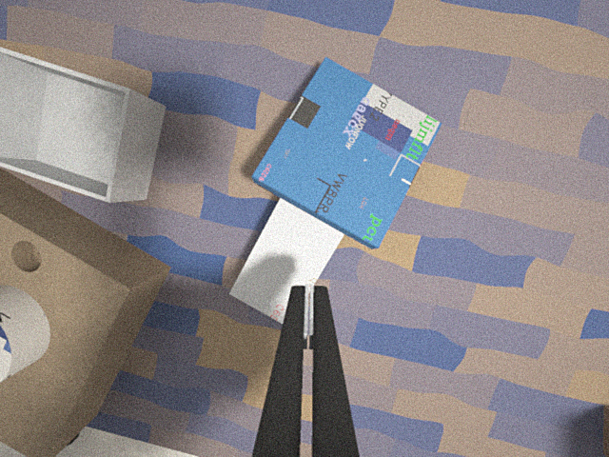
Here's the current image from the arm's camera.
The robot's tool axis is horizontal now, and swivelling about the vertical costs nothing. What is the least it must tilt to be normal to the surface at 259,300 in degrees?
about 90°
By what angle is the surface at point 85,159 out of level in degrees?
about 0°
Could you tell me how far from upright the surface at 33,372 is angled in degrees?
about 90°
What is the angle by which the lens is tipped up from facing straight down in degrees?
about 10°
